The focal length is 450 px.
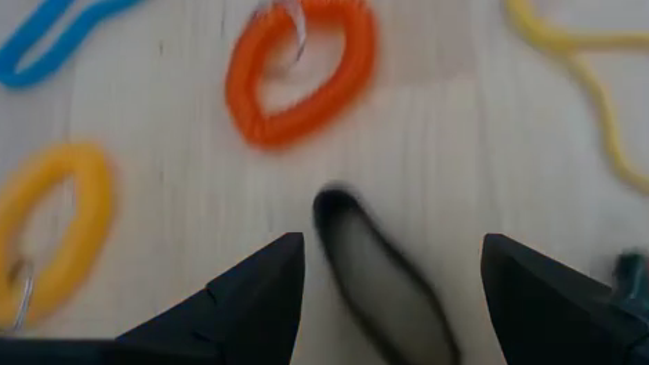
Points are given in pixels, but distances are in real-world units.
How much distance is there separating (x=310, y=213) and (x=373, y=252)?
0.022m

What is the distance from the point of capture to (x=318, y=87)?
0.140 metres

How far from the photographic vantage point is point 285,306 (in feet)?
0.287

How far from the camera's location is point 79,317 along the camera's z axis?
5.66 inches

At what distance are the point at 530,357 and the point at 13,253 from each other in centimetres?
15.9

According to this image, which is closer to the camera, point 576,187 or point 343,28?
point 576,187

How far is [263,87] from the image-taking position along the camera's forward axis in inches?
5.84

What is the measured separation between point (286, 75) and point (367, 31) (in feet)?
0.099

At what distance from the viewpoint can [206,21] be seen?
16.0 cm

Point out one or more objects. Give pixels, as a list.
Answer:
- long thin yellow band (630,72)

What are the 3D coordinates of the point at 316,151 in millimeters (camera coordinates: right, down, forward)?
(-2, -10, 139)

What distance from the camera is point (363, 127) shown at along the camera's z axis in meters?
0.138

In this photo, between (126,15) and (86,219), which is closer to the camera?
(86,219)

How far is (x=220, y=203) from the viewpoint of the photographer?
5.60 inches

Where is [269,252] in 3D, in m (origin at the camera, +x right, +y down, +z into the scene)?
(-0.011, 0.014, 0.093)

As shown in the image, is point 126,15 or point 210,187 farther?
point 126,15

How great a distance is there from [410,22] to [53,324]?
0.149 m

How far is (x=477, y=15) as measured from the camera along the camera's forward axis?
0.138 meters
